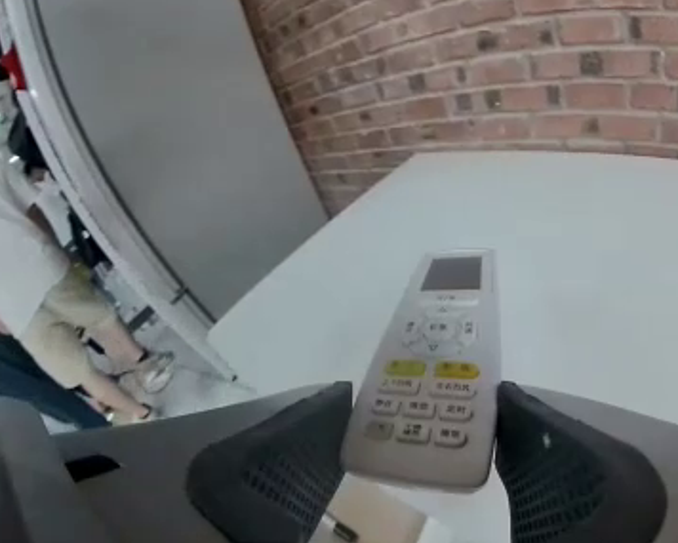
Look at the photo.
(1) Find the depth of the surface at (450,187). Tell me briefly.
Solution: Roughly 0.461 m.
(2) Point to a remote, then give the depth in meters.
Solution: (431,368), 0.099 m
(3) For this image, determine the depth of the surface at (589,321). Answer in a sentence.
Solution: I'd say 0.189 m.
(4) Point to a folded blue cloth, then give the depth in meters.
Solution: The camera can't see the folded blue cloth from here.
